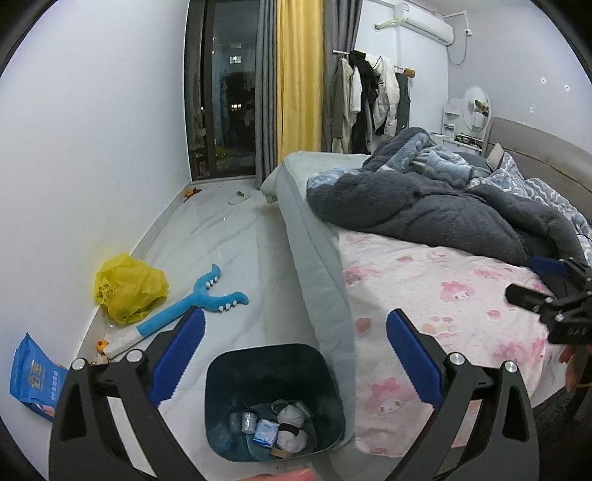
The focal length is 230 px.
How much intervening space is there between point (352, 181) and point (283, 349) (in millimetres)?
351

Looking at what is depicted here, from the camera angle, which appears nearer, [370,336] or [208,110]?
[370,336]

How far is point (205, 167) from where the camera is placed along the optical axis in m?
2.257

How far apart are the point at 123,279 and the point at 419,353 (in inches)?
39.09

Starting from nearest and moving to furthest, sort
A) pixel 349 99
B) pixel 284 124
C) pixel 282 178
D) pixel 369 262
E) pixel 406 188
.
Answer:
pixel 369 262, pixel 406 188, pixel 282 178, pixel 349 99, pixel 284 124

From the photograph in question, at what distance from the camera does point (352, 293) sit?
1.142ft

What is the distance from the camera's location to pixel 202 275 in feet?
3.346

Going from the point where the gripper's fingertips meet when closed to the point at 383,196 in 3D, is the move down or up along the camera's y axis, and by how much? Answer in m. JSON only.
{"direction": "up", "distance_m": 0.129}

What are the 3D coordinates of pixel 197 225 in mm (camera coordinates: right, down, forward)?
(-669, -135, 1473)

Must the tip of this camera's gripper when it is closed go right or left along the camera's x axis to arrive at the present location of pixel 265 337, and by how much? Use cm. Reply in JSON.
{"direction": "left", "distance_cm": 10.0}

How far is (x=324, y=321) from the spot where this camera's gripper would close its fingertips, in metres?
0.339

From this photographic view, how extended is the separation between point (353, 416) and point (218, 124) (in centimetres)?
252.5

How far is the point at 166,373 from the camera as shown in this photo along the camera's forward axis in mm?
67

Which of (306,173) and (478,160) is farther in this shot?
(478,160)

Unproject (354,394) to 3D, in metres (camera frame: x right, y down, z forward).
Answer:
(0.085, 0.213, 0.265)

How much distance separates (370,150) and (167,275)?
1969 millimetres

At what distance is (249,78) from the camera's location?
73.50 inches

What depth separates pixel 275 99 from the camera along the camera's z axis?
5.524ft

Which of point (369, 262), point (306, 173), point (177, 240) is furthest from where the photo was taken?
point (177, 240)

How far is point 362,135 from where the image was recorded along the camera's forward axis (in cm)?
184.2

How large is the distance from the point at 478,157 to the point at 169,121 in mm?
2526

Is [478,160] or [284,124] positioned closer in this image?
[478,160]

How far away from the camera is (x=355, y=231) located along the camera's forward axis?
0.459m

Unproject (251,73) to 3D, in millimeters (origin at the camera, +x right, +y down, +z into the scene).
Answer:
(-442, -1774, 1830)

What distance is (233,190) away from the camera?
2061 millimetres

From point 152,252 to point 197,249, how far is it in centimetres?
30.7

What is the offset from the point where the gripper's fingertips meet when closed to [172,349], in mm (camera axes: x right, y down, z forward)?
(-49, 7, -56)
